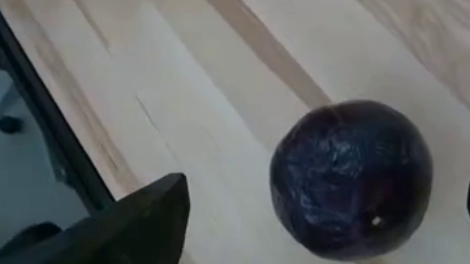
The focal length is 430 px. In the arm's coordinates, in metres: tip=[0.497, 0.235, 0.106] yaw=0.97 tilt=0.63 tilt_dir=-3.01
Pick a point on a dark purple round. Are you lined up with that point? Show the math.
Dark purple round: at (350, 163)
Going straight down, the gripper lands at: (378, 183)
Offset right in the image ≈ -0.010 m
Offset up in the image ≈ 0.007 m
Image right, in the arm's axes = (cos(yaw), sin(yaw)) = (cos(0.97), sin(0.97)) = (0.565, 0.825)
Image up, in the arm's axes = (-sin(yaw), cos(yaw)) = (-0.825, 0.565)
Move = offset right * image right + offset up * image up = -0.010 * (0.565, 0.825) + 0.007 * (-0.825, 0.565) = (-0.011, -0.004) m
Target = tip + move = (0.497, 0.235) + (-0.011, -0.004) = (0.486, 0.231) m
Distance to move = sqrt((-0.011)^2 + (-0.004)^2) = 0.012 m
Lined up (within 0.02 m)? 0.012 < 0.02, so yes
